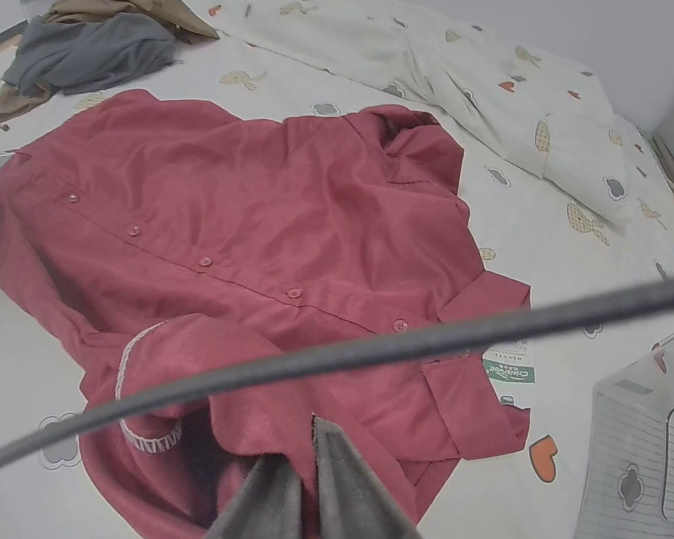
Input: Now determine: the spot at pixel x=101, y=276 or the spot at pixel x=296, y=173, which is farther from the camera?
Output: the spot at pixel x=296, y=173
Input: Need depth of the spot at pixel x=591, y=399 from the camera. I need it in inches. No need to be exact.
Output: 11 inches
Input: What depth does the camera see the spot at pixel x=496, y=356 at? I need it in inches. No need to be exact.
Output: 11 inches
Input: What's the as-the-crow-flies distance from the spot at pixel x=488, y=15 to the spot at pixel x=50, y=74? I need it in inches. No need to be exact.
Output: 43 inches
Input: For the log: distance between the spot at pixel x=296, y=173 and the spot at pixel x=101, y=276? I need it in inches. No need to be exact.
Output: 9 inches
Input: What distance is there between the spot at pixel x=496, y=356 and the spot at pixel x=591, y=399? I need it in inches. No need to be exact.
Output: 5 inches
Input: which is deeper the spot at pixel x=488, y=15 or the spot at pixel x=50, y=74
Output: the spot at pixel x=488, y=15
